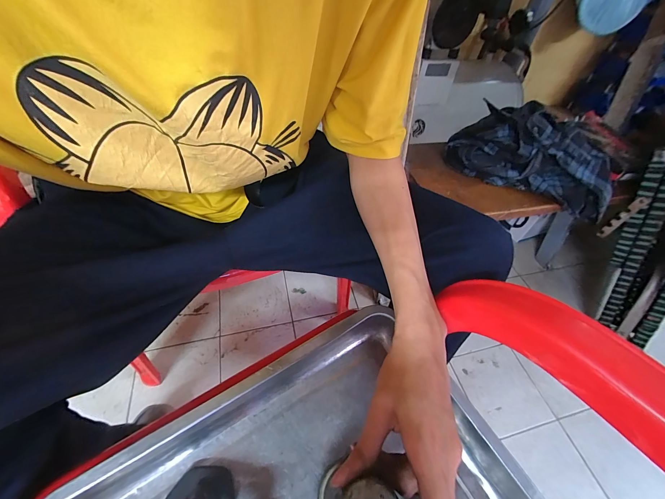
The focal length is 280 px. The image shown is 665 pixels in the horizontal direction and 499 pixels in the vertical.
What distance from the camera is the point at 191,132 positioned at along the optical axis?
222mm

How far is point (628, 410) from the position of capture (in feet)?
0.611

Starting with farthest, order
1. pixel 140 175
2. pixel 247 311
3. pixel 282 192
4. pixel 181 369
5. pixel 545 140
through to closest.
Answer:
pixel 247 311 → pixel 181 369 → pixel 545 140 → pixel 282 192 → pixel 140 175

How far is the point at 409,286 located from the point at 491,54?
43.51 inches

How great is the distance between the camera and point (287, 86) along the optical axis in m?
0.248

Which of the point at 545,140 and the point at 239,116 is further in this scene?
the point at 545,140

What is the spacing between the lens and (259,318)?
2.665ft

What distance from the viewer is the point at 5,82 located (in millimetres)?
172

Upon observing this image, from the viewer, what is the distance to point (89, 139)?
0.220 metres

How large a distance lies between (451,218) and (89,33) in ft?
1.216

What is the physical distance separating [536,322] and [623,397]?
6.3 centimetres

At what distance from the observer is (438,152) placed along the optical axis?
67.2cm

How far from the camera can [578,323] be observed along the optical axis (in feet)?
0.682

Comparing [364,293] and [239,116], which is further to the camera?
[364,293]

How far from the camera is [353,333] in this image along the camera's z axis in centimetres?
35.7

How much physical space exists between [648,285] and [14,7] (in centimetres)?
110.5

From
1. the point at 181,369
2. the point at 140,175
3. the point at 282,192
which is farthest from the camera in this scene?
the point at 181,369

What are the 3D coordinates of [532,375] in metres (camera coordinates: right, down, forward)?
(0.562, 0.354, 0.788)

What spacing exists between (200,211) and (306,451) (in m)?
0.340

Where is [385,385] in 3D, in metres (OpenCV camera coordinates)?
(0.045, 0.114, 0.236)

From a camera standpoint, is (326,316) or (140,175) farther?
(326,316)

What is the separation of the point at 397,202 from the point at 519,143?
397mm

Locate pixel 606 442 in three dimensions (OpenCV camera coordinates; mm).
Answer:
(672, 474, 687)
